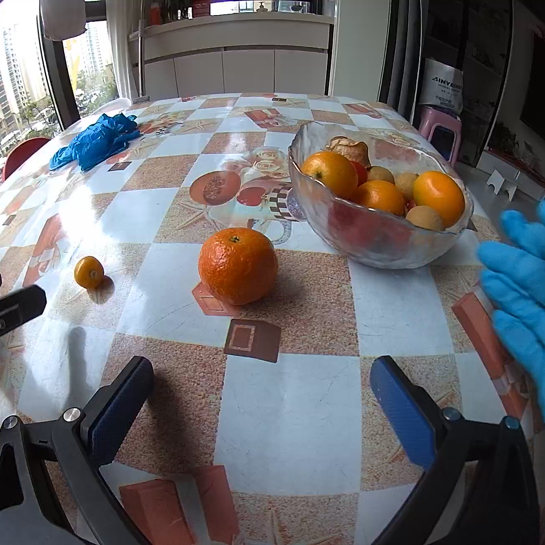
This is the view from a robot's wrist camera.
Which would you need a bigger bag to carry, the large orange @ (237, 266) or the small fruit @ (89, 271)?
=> the large orange
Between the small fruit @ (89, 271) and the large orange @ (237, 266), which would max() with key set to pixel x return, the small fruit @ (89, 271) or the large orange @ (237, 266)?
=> the large orange
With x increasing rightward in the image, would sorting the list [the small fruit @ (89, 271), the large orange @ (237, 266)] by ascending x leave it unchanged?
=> yes
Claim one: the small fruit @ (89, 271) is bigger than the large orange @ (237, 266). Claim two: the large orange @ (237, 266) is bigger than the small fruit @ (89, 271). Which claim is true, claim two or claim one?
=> claim two
